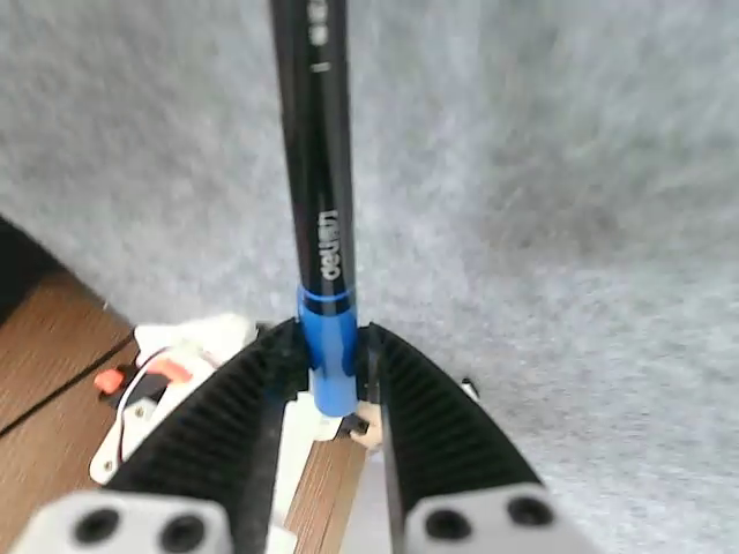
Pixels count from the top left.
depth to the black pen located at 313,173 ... 10cm
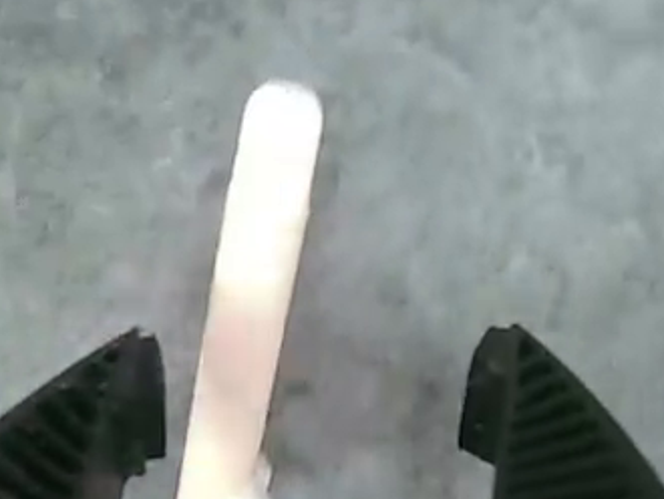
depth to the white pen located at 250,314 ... 14cm
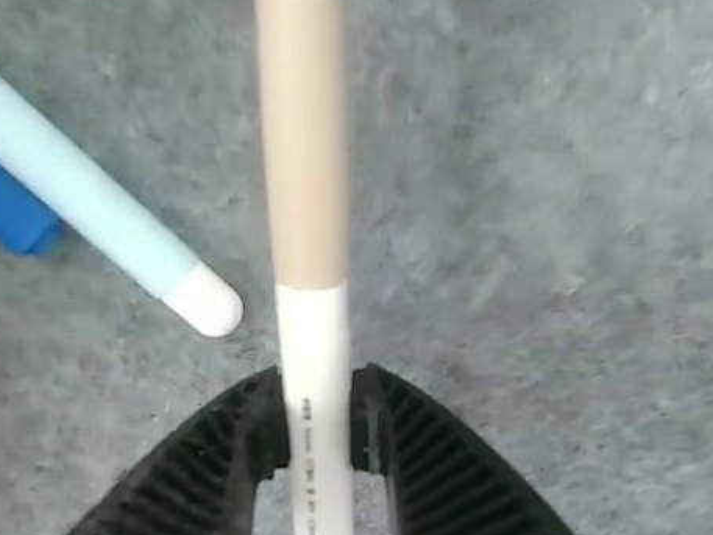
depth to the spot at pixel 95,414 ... 16cm
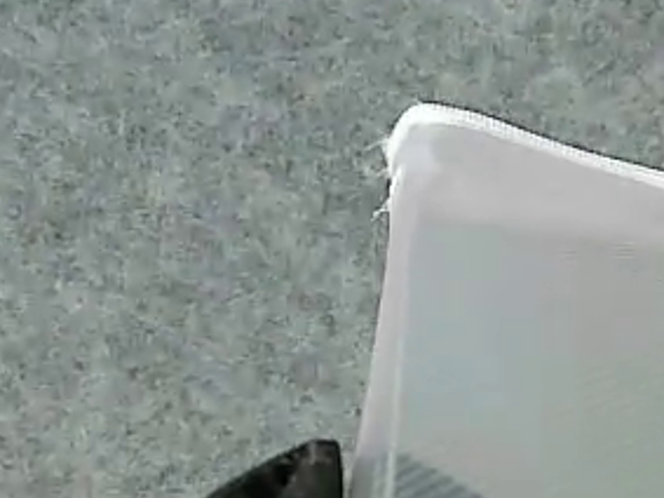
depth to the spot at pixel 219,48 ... 26cm
